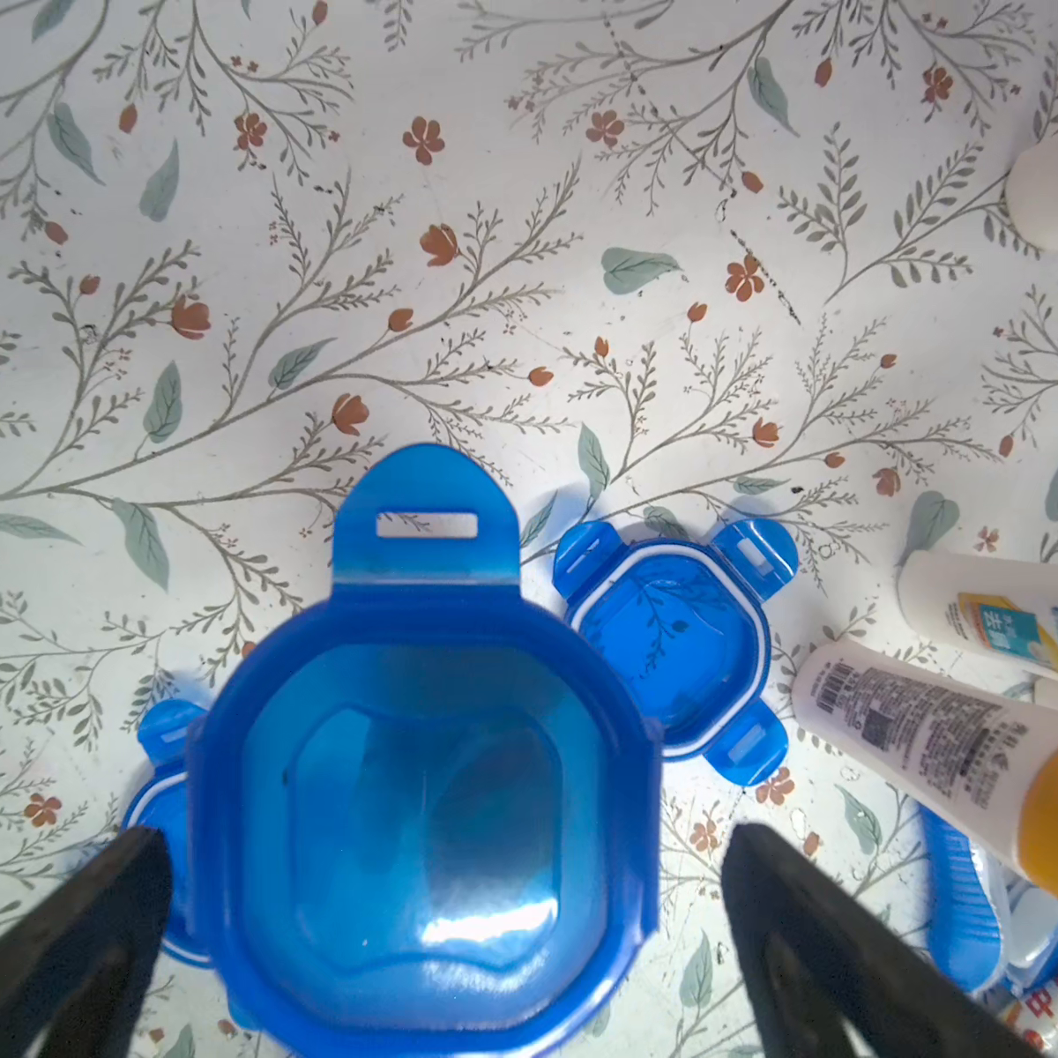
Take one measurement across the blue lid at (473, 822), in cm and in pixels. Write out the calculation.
Actual size ≈ 8.4 cm
Opposite edges: (241, 662), (643, 940)
Apparent size = √((643 − 241)² + (940 − 662)²) = 489 px
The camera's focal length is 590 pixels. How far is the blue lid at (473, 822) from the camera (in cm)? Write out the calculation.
Distance from the camera = focal length × actual size / apparent size = 590 × 8.4 / 489 = 10.1 cm
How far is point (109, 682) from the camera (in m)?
0.243
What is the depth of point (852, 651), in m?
0.228
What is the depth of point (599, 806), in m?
0.106
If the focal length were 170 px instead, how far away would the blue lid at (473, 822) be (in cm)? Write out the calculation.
Distance from the camera = focal length × actual size / apparent size = 170 × 8.4 / 489 = 2.9 cm
